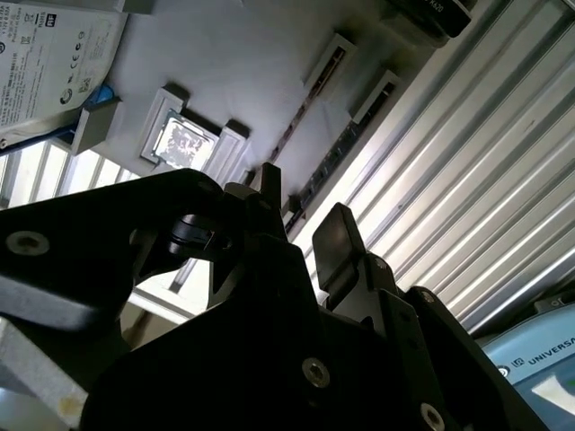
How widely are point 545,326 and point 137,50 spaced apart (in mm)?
363

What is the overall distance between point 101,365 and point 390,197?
9.58 inches

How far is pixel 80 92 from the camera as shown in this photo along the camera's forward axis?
209 millimetres

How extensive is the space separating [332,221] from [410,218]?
0.15 m

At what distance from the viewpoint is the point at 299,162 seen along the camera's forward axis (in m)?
0.26

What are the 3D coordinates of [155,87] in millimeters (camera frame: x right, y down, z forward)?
(-87, -85, 235)

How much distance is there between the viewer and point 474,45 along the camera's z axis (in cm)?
22.0

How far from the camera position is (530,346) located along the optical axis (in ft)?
0.95

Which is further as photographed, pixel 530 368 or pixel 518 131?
pixel 530 368

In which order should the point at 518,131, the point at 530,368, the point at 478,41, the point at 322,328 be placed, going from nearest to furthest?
the point at 322,328
the point at 478,41
the point at 518,131
the point at 530,368

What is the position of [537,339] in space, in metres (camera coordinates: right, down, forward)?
(0.204, 0.102, 0.285)

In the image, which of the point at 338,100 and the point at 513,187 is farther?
the point at 513,187

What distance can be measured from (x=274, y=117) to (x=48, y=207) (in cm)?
18.5

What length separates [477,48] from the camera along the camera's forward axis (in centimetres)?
22.1

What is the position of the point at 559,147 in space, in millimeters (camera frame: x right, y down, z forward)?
(192, -47, 248)

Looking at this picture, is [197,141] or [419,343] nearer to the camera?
[419,343]

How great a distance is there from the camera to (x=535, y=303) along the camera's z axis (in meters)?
0.30

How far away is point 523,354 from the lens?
0.29 meters

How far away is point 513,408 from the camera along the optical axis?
7.7cm

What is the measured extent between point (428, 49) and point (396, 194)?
0.10 meters

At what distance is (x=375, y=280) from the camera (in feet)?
0.35

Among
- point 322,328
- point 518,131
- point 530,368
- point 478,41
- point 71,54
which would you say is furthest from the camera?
point 530,368

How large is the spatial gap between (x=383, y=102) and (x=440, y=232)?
0.13 meters
